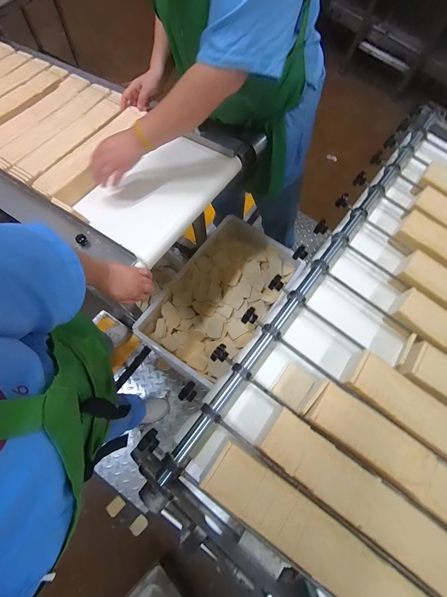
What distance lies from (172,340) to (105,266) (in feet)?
1.843

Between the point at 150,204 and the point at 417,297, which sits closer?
the point at 417,297

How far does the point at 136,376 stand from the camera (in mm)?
1351

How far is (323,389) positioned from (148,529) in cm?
133.9

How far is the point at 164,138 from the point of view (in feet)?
1.993

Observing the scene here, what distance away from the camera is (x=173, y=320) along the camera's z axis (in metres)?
1.067

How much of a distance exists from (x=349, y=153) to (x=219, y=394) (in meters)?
2.448

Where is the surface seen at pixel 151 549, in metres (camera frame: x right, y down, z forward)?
(-0.327, 1.140, 1.242)

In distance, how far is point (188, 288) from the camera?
1094 millimetres

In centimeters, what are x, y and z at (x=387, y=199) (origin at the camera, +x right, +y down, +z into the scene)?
(42.7, -25.7, 71.1)

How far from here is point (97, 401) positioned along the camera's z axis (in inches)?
18.12

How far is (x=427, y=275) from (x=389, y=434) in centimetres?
34.5

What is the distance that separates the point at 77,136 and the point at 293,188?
0.709 meters

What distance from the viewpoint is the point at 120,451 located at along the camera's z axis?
124.6 centimetres

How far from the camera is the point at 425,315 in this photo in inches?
21.46

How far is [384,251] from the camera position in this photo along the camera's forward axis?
667 mm

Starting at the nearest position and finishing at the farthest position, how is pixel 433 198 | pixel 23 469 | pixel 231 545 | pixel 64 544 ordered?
pixel 23 469, pixel 64 544, pixel 231 545, pixel 433 198

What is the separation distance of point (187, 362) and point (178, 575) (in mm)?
933

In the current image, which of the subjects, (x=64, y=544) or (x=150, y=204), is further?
(x=150, y=204)

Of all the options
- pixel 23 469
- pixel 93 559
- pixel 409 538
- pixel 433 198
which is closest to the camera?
pixel 23 469

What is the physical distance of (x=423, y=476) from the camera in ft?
1.447

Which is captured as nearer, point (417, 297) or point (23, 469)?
point (23, 469)

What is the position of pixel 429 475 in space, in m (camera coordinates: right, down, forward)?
(0.334, 0.287, 0.443)
